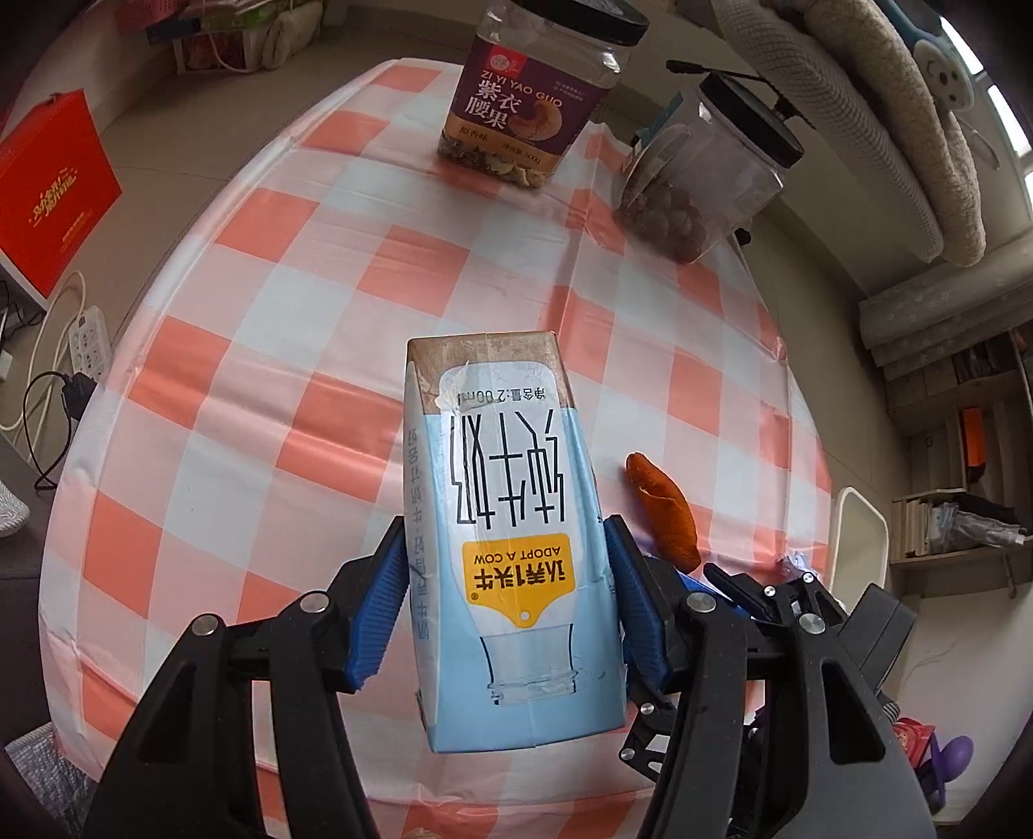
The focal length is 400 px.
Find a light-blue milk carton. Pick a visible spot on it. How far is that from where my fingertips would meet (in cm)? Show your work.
Where the fingertips would meet: pixel (507, 531), depth ≈ 13.1 cm
Light-blue milk carton: pixel (503, 517), depth ≈ 9.8 cm
Ahead = object depth − fingertip depth = 9.8 − 13.1 = -3.3 cm
Right of the fingertips ≈ -0.1 cm
Down from the fingertips ≈ -1.2 cm
Distance = √(ahead² + right² + down²) = √((-3.3)² + (-0.1)² + (-1.2)²) = 3.5 cm
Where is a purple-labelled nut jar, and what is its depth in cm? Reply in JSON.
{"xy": [542, 97], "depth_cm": 18.9}
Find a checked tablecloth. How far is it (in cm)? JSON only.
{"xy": [271, 362], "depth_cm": 18.8}
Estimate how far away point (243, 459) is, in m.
0.172
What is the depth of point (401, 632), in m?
0.180
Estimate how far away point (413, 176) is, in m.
0.244
